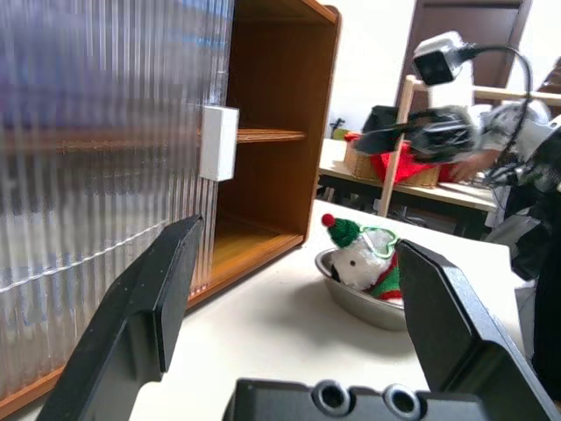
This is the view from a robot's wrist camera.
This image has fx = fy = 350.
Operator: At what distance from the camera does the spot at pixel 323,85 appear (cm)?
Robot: about 44.9 centimeters
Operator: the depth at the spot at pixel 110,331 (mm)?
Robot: about 65 millimeters
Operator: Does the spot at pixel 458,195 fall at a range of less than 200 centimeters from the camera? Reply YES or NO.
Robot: YES
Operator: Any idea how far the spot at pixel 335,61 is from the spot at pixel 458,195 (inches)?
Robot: about 29.5 inches
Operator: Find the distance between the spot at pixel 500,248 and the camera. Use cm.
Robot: about 64.4 centimeters
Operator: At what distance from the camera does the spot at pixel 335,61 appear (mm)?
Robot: about 441 millimeters
